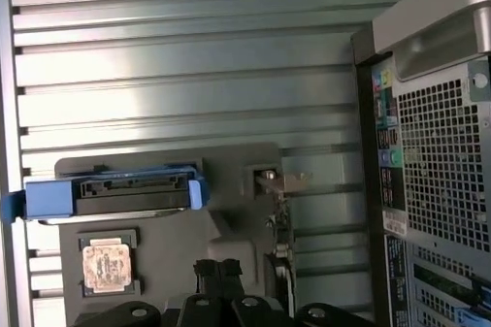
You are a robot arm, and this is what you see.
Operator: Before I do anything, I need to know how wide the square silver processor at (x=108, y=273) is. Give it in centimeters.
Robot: Looks like 4.4 cm.
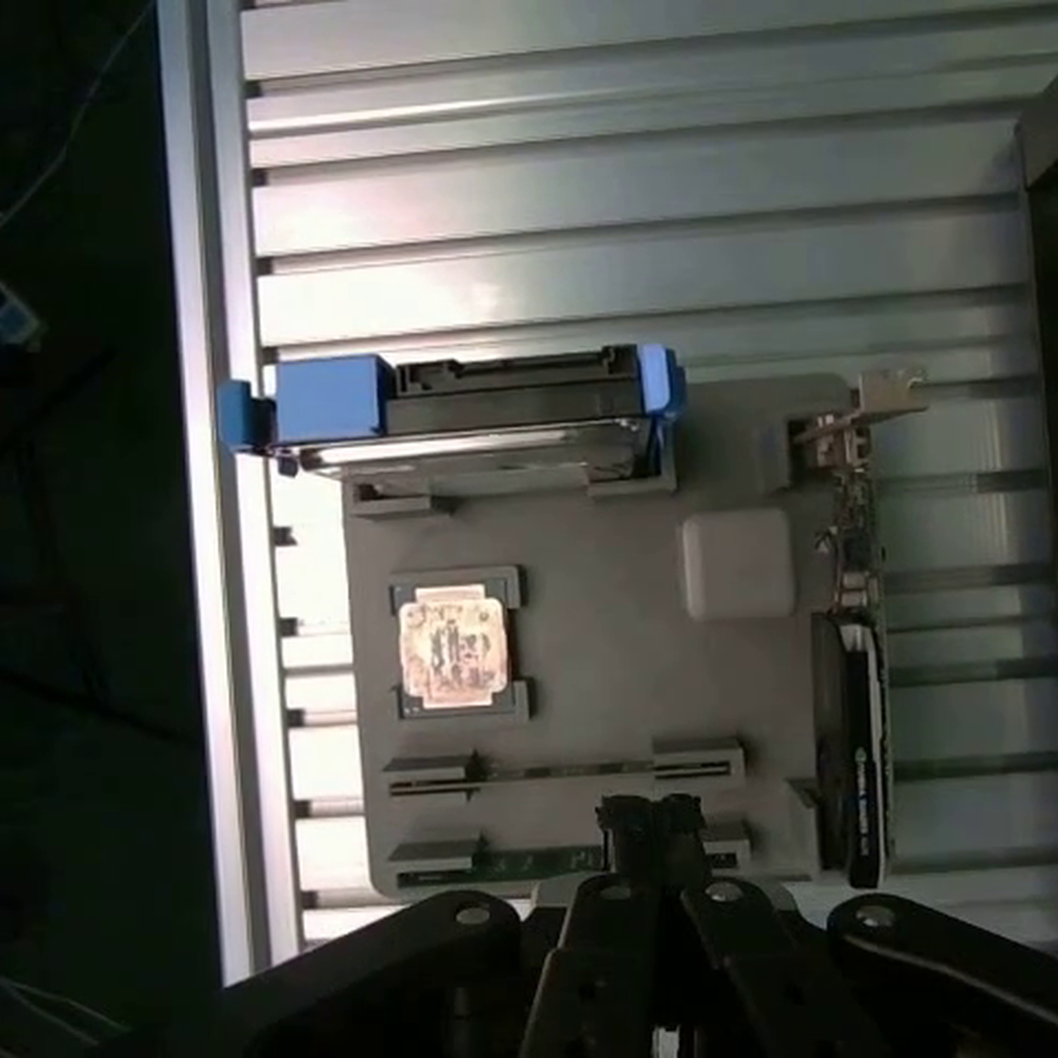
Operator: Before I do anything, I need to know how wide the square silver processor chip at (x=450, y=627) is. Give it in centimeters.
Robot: Looks like 4.3 cm.
